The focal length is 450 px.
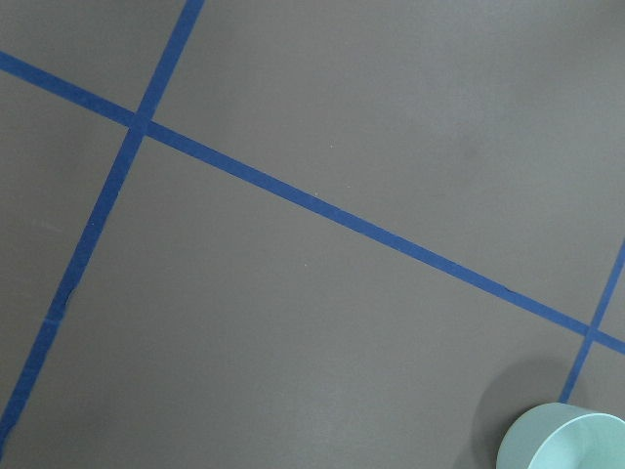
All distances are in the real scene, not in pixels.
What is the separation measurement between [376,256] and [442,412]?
140 mm

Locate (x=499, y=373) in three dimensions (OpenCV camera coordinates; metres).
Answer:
(0.153, 0.113, 0.371)

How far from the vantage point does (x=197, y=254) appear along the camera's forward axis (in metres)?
0.302

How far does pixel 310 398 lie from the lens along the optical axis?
33.2cm

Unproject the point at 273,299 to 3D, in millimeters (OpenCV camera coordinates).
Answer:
(-27, 44, 318)

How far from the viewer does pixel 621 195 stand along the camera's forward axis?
15.17 inches

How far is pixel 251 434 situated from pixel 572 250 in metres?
0.296

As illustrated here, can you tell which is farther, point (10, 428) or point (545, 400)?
point (545, 400)

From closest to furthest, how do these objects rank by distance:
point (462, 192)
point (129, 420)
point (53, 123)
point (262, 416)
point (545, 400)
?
1. point (53, 123)
2. point (129, 420)
3. point (262, 416)
4. point (462, 192)
5. point (545, 400)

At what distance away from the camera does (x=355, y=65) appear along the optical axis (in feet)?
1.041

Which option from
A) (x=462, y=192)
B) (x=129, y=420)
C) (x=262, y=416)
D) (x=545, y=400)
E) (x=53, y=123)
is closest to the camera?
(x=53, y=123)

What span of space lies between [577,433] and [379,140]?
30.6cm

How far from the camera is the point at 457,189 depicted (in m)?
0.346

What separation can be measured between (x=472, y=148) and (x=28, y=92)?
30.1 centimetres

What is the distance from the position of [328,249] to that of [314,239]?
0.041 ft

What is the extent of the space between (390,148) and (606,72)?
20.2 cm

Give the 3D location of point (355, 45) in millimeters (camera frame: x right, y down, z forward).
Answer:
(30, -133, 316)

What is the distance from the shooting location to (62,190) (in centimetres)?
27.8

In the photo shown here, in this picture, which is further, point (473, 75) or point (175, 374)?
point (473, 75)

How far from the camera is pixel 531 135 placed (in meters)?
0.358

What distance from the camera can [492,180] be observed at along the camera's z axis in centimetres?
35.3

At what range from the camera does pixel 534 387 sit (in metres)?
0.382

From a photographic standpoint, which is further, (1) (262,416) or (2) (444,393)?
(2) (444,393)
